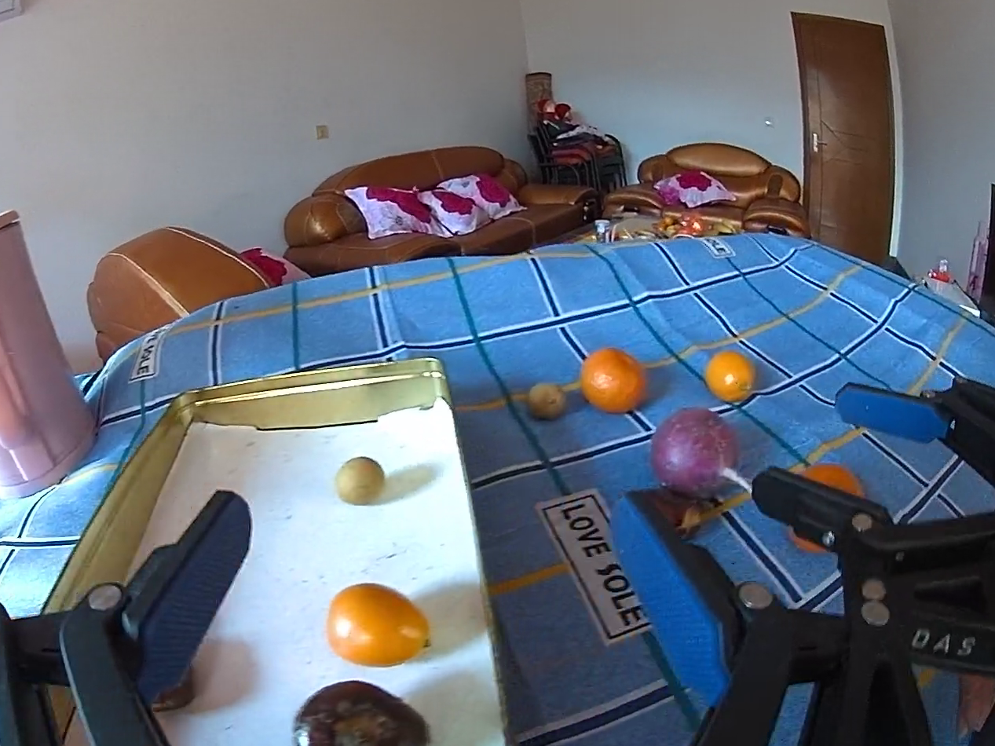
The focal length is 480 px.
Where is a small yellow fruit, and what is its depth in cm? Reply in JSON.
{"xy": [361, 480], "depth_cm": 25.9}
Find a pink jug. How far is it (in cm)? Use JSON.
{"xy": [20, 414], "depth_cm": 27.3}
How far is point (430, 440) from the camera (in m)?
0.304
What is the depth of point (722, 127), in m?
3.094
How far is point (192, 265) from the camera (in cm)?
120.0
